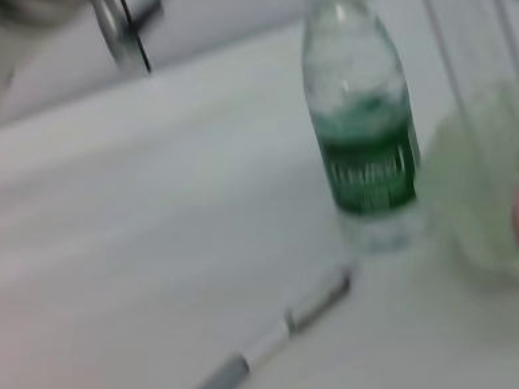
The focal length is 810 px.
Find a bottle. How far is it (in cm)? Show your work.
Pixel: (357, 98)
Endpoints: (309, 109), (405, 86)
Apparent size = √((405 - 309)² + (109 - 86)²) = 99 px
Actual size ≈ 5.7 cm
Depth = focal length · actual size / apparent size = 810 · 5.7 / 99 = 46.6 cm
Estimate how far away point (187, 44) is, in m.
0.868
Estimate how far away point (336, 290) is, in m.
0.466
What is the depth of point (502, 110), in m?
0.523
